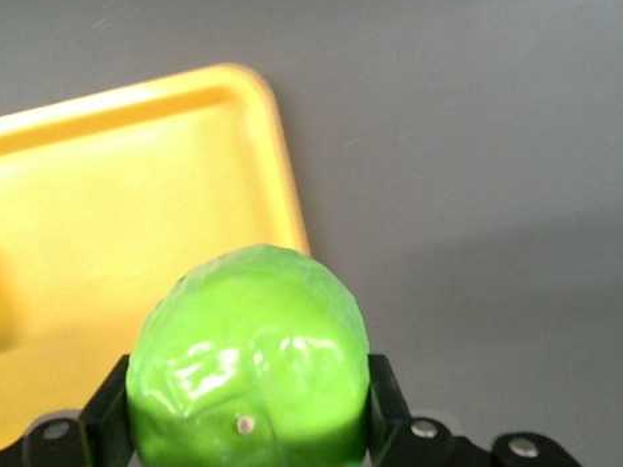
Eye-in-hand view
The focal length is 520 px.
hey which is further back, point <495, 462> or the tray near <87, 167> tray near <87, 167>
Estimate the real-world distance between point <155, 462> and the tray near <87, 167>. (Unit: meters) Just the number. 0.314
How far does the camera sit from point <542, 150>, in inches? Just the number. 16.0
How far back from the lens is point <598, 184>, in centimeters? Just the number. 41.3
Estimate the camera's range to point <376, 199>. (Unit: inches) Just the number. 16.1
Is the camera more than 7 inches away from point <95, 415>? No.
